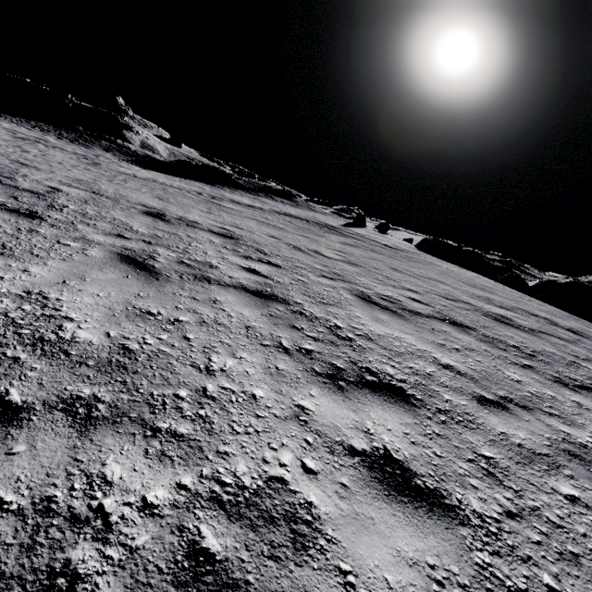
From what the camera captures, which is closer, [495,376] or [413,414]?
[413,414]

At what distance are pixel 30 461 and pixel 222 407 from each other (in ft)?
3.16

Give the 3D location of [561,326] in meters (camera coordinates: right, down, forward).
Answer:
(8.65, 1.01, 9.66)

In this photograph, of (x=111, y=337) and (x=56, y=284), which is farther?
(x=56, y=284)

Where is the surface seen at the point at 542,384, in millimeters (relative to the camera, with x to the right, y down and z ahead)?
(3510, 1258, 4215)

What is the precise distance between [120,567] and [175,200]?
12.7m

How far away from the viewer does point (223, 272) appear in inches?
190

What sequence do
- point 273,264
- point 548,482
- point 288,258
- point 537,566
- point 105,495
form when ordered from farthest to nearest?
point 288,258 > point 273,264 > point 548,482 > point 537,566 > point 105,495

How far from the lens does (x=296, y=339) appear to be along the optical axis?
3.30 metres

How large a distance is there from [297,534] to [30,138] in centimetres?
3051

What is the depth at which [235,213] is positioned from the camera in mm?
14047

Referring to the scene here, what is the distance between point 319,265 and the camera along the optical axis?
7801 millimetres

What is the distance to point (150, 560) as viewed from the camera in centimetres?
113

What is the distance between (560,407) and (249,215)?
13.4 meters

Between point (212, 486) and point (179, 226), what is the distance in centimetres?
691

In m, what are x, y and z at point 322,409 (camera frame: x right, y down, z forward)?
(0.20, 0.87, 2.28)

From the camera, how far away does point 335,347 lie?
339 cm

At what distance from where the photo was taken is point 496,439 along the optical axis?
258 centimetres

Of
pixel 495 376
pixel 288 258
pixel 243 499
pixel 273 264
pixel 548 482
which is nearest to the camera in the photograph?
pixel 243 499

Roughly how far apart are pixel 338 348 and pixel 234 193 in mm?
27168

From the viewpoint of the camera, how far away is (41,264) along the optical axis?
3.20 metres

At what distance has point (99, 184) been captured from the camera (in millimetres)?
9977

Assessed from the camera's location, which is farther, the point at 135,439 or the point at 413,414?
the point at 413,414
